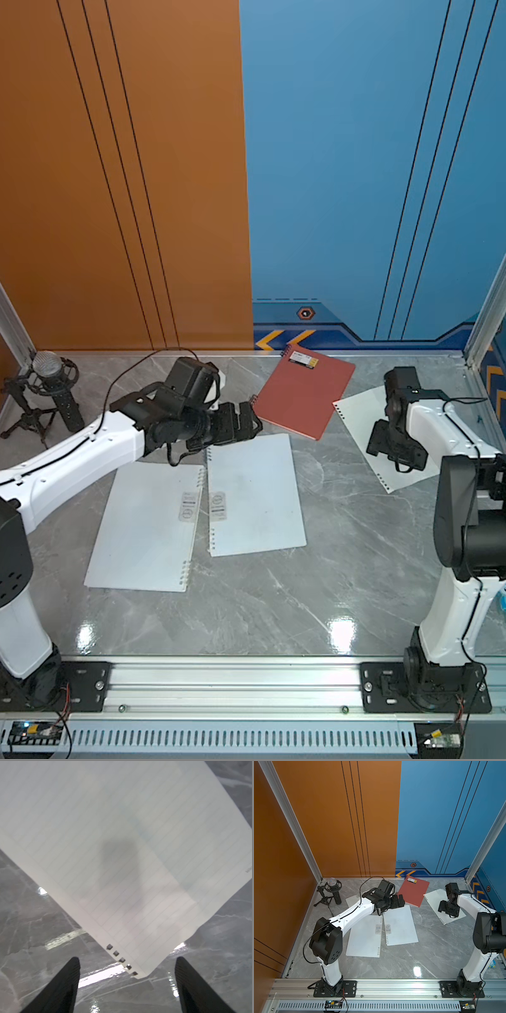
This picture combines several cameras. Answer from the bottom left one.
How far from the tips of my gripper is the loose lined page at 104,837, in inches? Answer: The loose lined page at 104,837 is 4.0 in away.
